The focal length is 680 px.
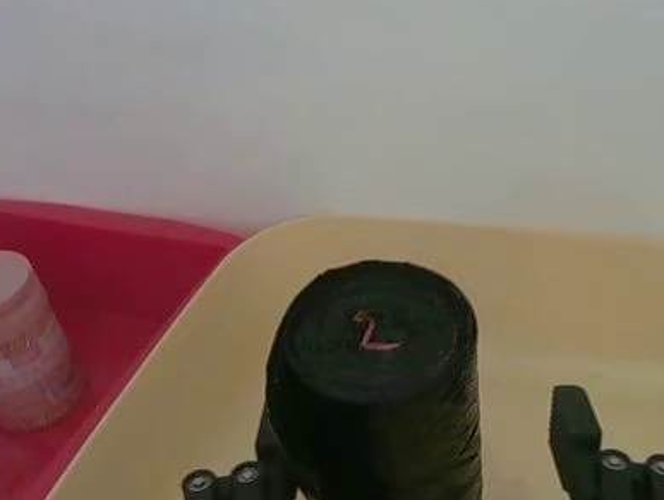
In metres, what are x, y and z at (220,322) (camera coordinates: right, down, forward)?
(-0.051, 0.034, 0.318)

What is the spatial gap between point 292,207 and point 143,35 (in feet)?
0.353

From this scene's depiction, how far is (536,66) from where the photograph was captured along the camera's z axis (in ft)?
0.900

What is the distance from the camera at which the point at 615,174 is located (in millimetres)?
291

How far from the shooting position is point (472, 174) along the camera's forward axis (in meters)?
0.313

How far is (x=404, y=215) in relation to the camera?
0.339 metres

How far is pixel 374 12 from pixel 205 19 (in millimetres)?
79

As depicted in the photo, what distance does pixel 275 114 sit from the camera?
0.328m

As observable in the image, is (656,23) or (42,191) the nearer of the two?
(656,23)

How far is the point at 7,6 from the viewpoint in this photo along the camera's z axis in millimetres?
338

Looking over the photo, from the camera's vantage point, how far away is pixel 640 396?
0.320 metres

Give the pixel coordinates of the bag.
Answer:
(371,413)

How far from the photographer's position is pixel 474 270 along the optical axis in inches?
13.07

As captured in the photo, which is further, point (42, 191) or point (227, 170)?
point (42, 191)

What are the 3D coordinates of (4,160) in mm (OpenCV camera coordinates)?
(-185, -50, 401)

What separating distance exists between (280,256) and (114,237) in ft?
0.313

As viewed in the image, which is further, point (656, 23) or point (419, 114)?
point (419, 114)

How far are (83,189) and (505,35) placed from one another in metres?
0.250
